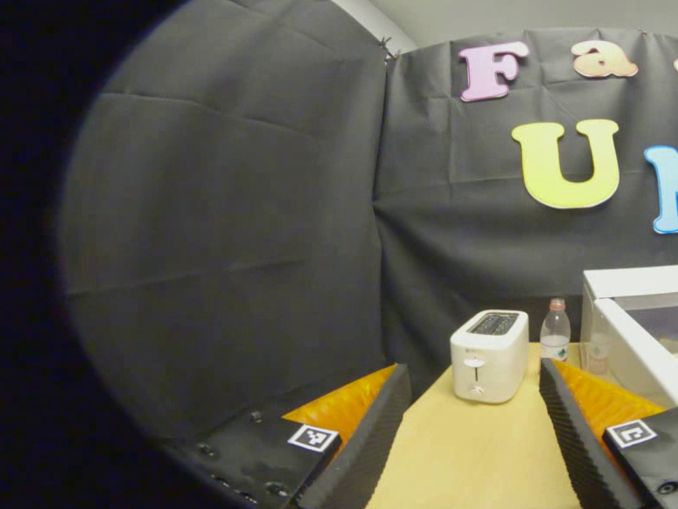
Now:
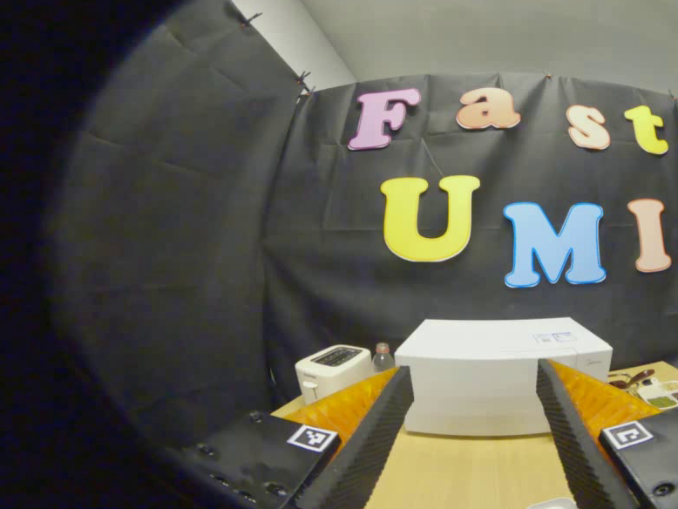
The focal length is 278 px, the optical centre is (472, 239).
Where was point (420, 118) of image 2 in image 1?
[534, 68]
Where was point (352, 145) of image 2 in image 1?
[466, 96]
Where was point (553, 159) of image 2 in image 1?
[676, 106]
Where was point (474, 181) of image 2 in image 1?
[612, 124]
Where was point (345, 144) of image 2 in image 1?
[457, 96]
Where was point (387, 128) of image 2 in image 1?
[501, 79]
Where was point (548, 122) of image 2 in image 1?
[661, 73]
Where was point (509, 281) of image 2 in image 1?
[658, 226]
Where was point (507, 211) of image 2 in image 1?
[648, 154]
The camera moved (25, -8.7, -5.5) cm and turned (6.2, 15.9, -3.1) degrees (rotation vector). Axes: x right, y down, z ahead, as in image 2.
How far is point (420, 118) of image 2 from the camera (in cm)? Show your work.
In image 1: (534, 68)
Lens distortion: too large to triangulate
Estimated depth ≈ 110.7 cm
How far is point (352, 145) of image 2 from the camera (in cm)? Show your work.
In image 1: (466, 96)
Lens distortion: too large to triangulate
Estimated depth ≈ 107.0 cm
